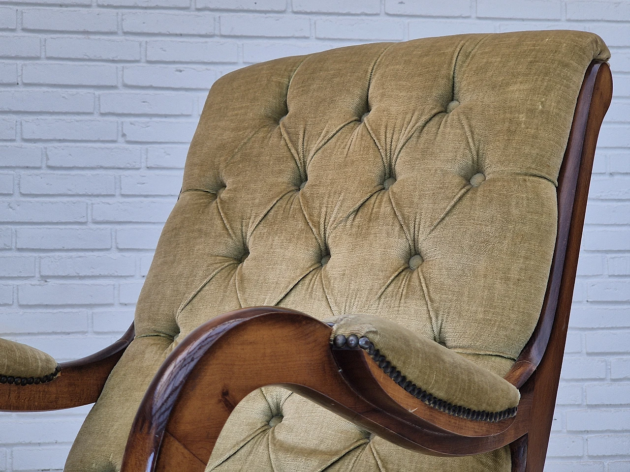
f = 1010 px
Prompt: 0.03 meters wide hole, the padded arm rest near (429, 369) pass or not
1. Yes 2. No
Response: 2

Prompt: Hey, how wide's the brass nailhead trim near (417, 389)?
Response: 0.012 meters

